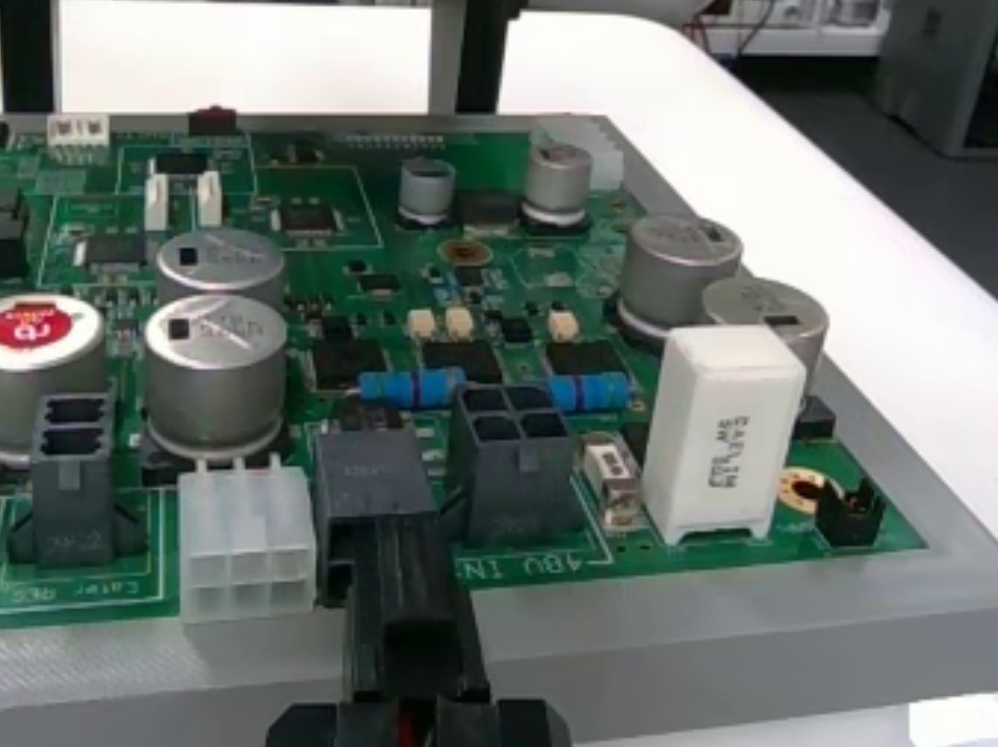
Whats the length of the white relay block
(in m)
Approx. 0.025 m.

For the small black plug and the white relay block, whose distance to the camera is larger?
The white relay block.

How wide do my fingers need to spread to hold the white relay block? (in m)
Approx. 0.016 m.

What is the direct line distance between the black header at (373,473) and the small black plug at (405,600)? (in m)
Approx. 0.022 m.

